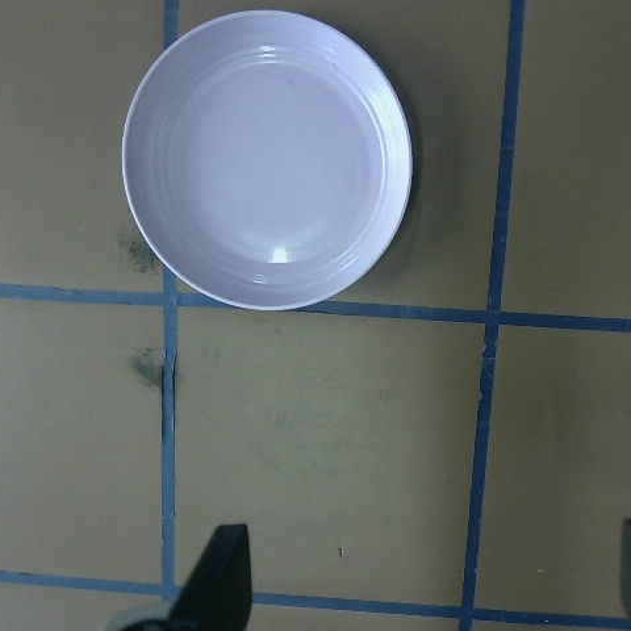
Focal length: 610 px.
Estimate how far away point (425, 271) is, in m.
0.444
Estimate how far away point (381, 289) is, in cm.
44.7
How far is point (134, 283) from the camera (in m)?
0.454
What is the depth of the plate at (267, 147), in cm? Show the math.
Physical span ≈ 19.8 cm
Opposite edges: (122, 160), (412, 160)
Span in the image = 412 - 122 = 290 px
Distance = focal length * physical span / span in the image = 610 * 19.8 / 290 = 41.6 cm
